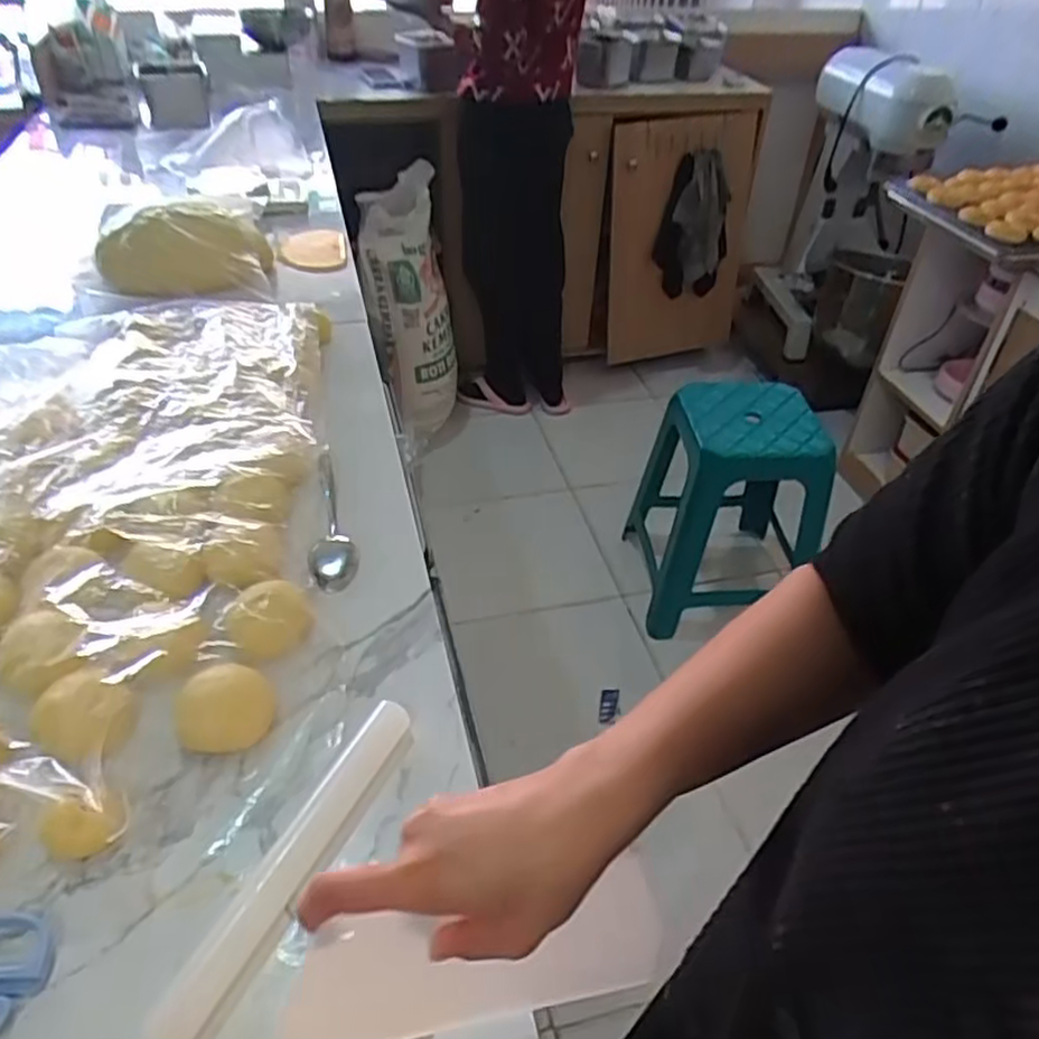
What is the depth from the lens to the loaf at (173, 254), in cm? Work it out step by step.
Opposite edges: (94, 258), (269, 244)
True span across the line of sight ≈ 24.4 cm
Span in the image = √((269 - 94)² + (258 - 244)²) = 176 px
Focal length ≈ 790 px
Depth = focal length · true span / span in the image = 790 · 24.4 / 176 = 109.5 cm
